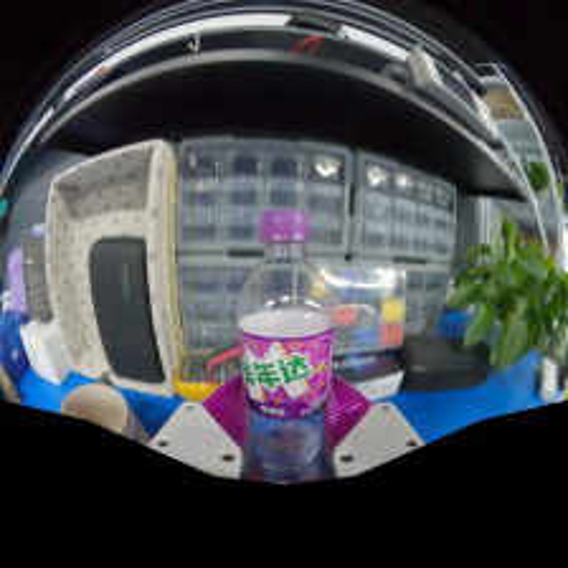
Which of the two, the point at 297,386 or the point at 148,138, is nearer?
the point at 297,386

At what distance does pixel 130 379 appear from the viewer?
262 millimetres

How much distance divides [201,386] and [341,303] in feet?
0.763

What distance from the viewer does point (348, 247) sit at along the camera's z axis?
13.93 inches

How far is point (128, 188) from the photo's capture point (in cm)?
25.6

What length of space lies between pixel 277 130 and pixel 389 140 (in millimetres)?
231

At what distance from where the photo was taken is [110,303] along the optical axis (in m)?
0.223

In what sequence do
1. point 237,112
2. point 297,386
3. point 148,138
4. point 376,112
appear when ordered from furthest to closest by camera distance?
point 148,138
point 237,112
point 376,112
point 297,386

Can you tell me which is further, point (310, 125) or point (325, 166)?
point (310, 125)

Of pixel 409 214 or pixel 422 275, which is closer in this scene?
pixel 409 214

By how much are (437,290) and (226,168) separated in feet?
1.601

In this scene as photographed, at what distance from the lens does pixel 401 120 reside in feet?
0.786

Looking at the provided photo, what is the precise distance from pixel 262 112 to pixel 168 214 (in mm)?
233

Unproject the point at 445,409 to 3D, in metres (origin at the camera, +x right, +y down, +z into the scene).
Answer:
(0.256, 0.202, 0.234)

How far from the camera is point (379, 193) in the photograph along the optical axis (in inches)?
13.27

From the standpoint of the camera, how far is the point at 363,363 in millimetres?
308

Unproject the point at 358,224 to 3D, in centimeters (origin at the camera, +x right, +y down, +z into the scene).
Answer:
(12.3, -9.7, 34.5)

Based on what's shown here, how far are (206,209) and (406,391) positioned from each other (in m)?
0.432

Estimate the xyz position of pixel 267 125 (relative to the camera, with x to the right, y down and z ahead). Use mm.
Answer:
(-33, -304, 348)

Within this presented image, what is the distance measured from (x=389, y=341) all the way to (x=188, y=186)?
1.326 ft

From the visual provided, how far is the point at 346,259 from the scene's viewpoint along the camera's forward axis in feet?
1.190

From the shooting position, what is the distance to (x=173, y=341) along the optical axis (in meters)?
0.274

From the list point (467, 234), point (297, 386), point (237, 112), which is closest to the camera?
point (297, 386)
